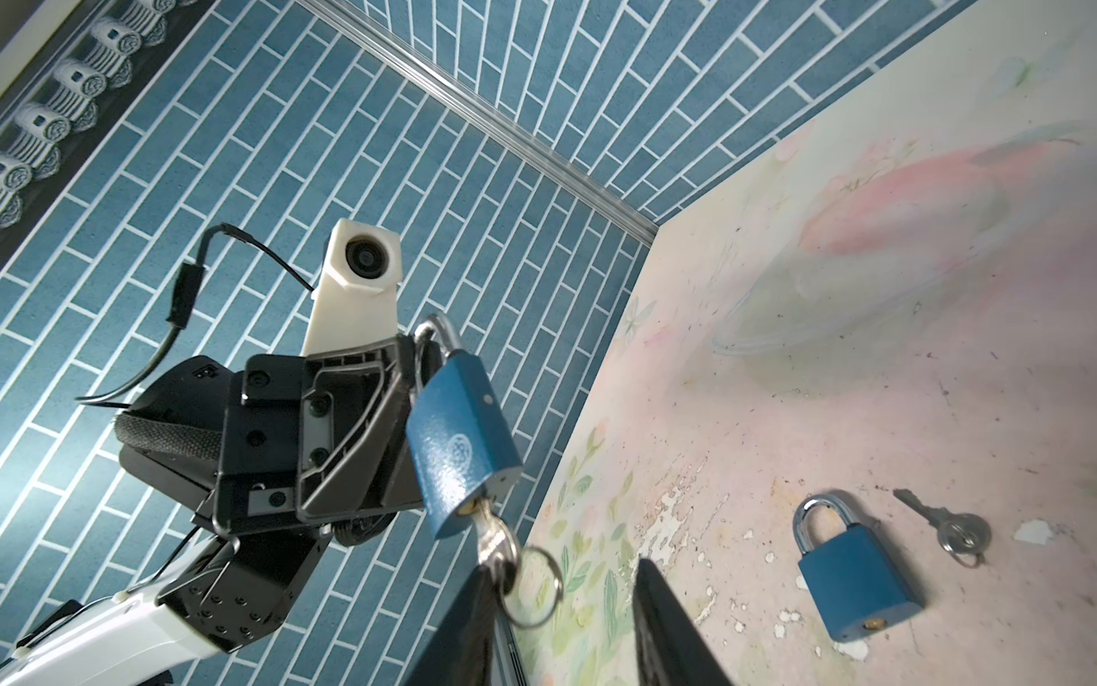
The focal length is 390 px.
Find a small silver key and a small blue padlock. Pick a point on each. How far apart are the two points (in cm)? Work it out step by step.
Small silver key: at (961, 530), depth ≈ 18.5 cm
Small blue padlock: at (863, 594), depth ≈ 19.7 cm
Gap in the image plane ≈ 5.2 cm
Depth gap = 19.7 − 18.5 = 1.2 cm
Distance = √(gap in the image plane² + depth gap²) = √(5.2² + 1.2²) = 5.3 cm
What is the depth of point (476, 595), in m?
0.083
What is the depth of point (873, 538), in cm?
20.9
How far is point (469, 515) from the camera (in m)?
0.092
